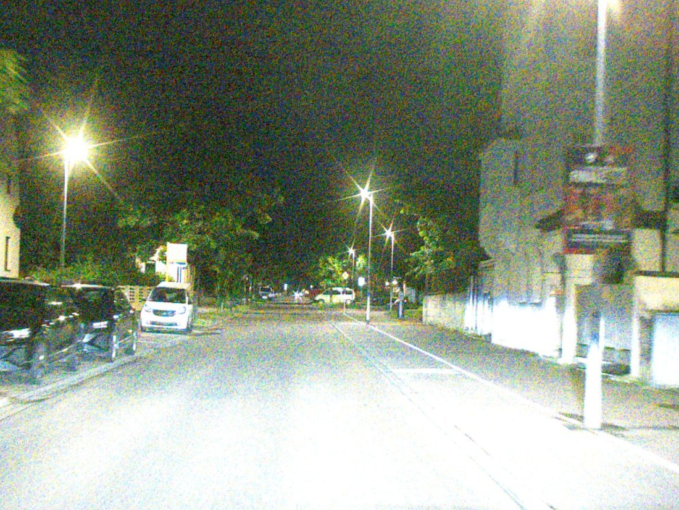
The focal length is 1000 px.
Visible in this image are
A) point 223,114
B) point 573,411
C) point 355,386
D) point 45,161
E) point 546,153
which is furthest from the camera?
point 45,161

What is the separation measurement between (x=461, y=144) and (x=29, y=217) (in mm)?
27646

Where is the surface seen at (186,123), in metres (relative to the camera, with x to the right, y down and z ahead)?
(-6.64, -5.44, 43.36)

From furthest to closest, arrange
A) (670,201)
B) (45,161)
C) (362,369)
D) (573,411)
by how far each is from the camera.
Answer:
1. (45,161)
2. (670,201)
3. (362,369)
4. (573,411)

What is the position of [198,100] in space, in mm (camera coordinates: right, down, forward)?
(-6263, -6516, 44331)

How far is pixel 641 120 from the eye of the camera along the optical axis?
22.6 metres

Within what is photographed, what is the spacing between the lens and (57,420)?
11.3m

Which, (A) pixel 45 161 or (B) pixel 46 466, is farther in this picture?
(A) pixel 45 161

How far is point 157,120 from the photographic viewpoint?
4418 centimetres

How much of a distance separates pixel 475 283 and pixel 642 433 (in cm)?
2552

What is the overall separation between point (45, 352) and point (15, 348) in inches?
23.9

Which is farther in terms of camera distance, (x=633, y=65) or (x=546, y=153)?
(x=546, y=153)

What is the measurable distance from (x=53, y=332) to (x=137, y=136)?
1178 inches

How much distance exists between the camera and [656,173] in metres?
22.1

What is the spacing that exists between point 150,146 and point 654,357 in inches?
1210

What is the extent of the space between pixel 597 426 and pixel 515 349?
586 inches

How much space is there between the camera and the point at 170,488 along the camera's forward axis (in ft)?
25.1

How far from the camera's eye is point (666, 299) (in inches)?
721

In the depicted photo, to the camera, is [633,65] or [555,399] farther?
[633,65]

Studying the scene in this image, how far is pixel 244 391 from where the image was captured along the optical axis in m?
15.0

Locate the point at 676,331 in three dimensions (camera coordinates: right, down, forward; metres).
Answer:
(5.86, 1.27, 17.38)

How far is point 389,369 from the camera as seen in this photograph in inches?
764

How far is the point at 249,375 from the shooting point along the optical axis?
709 inches
